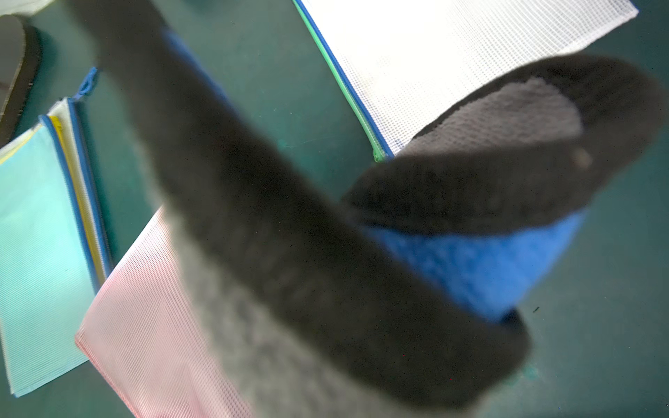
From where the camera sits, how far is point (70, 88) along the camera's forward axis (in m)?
0.377

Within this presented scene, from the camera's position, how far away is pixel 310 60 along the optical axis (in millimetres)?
284

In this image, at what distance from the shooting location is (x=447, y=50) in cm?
24.6

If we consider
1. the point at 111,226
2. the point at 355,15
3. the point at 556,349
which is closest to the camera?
the point at 556,349

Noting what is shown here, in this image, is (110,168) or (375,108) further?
(110,168)

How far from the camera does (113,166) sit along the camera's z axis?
0.345 metres

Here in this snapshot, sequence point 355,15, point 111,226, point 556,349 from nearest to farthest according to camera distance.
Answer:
point 556,349 → point 355,15 → point 111,226

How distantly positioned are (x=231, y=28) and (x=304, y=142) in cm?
18.3

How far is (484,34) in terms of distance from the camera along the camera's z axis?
0.239m

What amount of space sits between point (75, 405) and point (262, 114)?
1.558ft

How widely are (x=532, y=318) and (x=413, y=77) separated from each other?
251 mm

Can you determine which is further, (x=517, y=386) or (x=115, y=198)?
(x=115, y=198)

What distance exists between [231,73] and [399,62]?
0.214 m

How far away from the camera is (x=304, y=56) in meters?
0.286

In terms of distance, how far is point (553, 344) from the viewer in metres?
0.214

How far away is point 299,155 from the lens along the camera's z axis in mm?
281

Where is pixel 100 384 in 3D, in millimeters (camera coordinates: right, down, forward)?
(-330, 233, 330)

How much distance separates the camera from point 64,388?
1.132ft

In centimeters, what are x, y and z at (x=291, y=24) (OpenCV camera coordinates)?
(-5.3, -21.3, 29.2)

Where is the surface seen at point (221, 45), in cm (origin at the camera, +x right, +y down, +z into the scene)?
(-15.2, -20.3, 31.5)

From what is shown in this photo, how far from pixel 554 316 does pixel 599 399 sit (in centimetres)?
6.9

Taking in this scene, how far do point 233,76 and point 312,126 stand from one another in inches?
5.11
